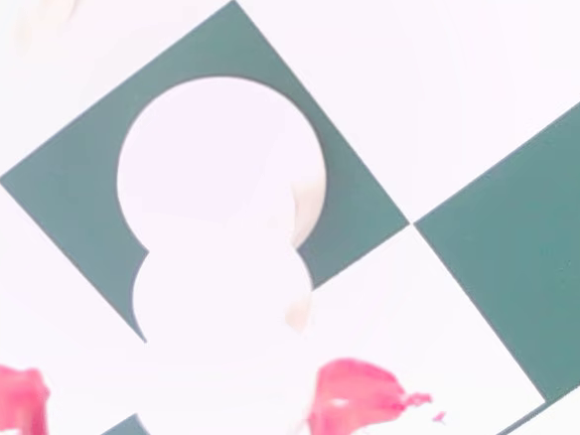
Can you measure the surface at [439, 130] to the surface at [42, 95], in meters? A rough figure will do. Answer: 0.05 m
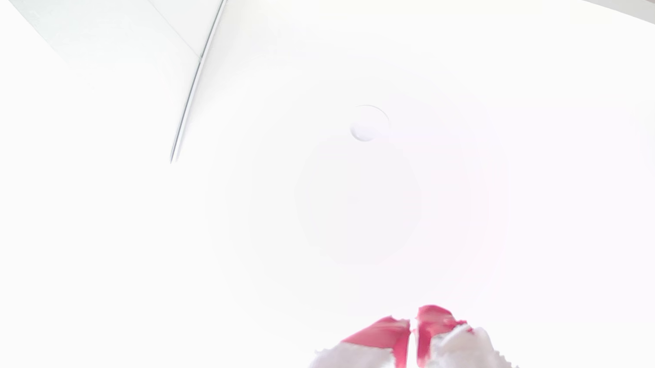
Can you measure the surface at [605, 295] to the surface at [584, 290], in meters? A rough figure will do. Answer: 0.01 m
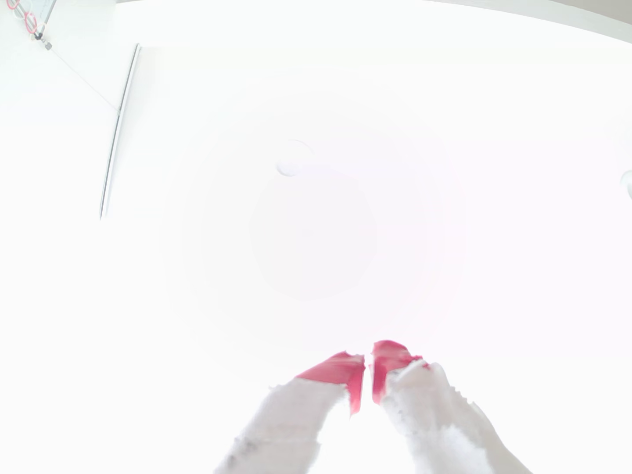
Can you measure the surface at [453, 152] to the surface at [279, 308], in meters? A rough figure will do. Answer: 0.09 m
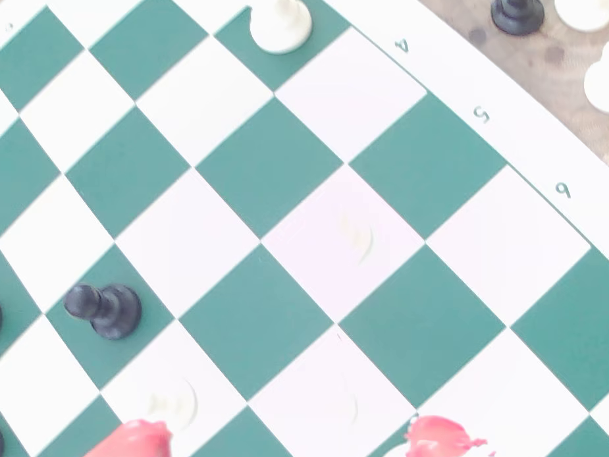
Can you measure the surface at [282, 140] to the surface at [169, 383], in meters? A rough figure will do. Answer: 0.08 m
